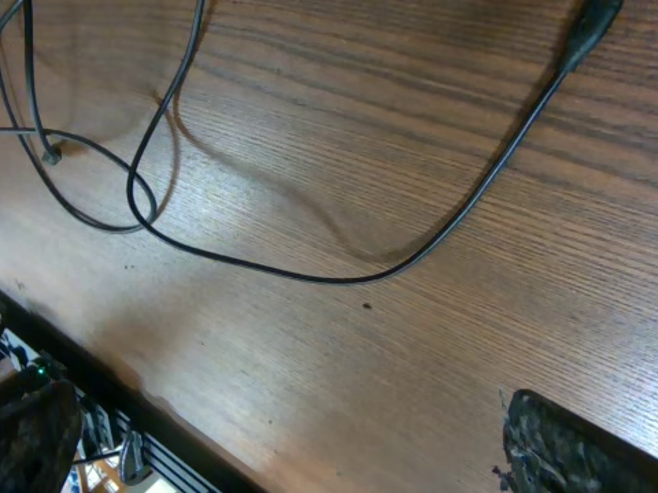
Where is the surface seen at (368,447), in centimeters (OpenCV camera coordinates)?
(2.4, 12.4, 27.6)

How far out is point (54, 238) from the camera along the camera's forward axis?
15.63 inches

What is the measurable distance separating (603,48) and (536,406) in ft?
0.389

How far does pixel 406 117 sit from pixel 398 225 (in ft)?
0.159

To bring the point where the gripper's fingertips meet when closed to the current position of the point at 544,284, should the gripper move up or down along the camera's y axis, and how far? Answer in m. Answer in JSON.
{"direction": "up", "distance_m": 0.020}

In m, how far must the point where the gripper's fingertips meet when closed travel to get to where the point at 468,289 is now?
0.127

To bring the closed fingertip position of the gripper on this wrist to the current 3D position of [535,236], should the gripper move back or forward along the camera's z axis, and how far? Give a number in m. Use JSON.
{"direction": "forward", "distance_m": 0.083}

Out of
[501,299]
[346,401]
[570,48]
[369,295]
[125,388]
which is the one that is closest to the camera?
[570,48]

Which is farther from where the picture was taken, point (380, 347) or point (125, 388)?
point (125, 388)

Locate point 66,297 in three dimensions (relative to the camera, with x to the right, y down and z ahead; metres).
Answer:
(-0.268, 0.052, 0.433)

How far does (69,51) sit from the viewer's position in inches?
11.10

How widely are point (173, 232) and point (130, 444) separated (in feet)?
0.820

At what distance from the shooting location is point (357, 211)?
8.44 inches

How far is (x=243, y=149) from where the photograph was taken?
0.777 feet

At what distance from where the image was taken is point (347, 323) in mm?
246

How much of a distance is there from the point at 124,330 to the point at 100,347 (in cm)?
6.6

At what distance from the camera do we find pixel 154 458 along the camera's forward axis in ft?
1.364

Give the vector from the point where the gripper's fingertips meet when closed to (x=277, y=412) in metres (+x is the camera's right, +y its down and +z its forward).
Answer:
(-0.029, 0.083, 0.218)

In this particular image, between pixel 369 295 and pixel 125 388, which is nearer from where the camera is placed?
pixel 369 295

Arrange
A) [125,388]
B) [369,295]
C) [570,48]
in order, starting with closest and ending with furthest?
1. [570,48]
2. [369,295]
3. [125,388]

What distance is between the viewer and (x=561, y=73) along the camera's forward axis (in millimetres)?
151

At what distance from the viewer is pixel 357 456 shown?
0.935 feet

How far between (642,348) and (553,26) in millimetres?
121

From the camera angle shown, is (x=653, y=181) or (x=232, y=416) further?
(x=232, y=416)

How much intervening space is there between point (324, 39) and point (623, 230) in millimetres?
136

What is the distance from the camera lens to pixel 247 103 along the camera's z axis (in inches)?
8.79

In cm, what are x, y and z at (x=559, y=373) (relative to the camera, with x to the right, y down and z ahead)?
(9.7, 5.3, 19.4)
